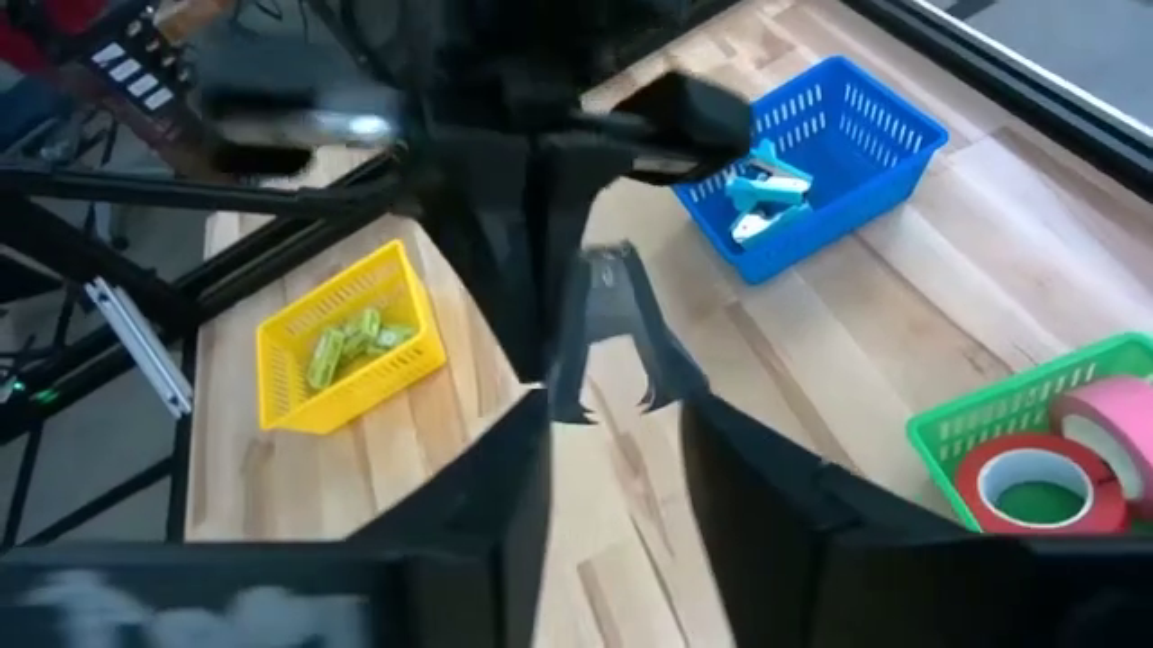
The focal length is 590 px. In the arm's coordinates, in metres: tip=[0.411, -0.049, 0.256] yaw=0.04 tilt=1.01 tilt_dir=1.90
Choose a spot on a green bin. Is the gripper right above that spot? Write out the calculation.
Green bin: at (1031, 438)
Going straight down, the gripper lands at: (800, 610)
Offset right in the image ≈ 0.124 m
Offset up in the image ≈ 0.065 m
Image right, in the arm's axes = (cos(yaw), sin(yaw)) = (cos(0.04), sin(0.04)) = (0.999, 0.040)
Image up, in the arm's axes = (-sin(yaw), cos(yaw)) = (-0.040, 0.999)
Move = offset right × image right + offset up × image up = 0.124 × (0.999, 0.040) + 0.065 × (-0.040, 0.999) = (0.121, 0.070) m
New position = tip + move = (0.411, -0.049) + (0.121, 0.070) = (0.532, 0.021) m
Length of the move = √(0.121² + 0.070²) = 0.140 m
Lined up (within 0.02 m)? 0.140 ≥ 0.02, so no
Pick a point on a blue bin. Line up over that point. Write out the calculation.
Blue bin: at (815, 159)
Going straight down, the gripper lands at: (800, 610)
Offset right in the image ≈ 0.074 m
Offset up in the image ≈ 0.309 m
Image right, in the arm's axes = (cos(yaw), sin(yaw)) = (cos(0.04), sin(0.04)) = (0.999, 0.040)
Image up, in the arm's axes = (-sin(yaw), cos(yaw)) = (-0.040, 0.999)
Move = offset right × image right + offset up × image up = 0.074 × (0.999, 0.040) + 0.309 × (-0.040, 0.999) = (0.062, 0.312) m
New position = tip + move = (0.411, -0.049) + (0.062, 0.312) = (0.473, 0.263) m
Length of the move = √(0.062² + 0.312²) = 0.318 m
Lined up before the move (within 0.02 m)? 0.318 ≥ 0.02, so no
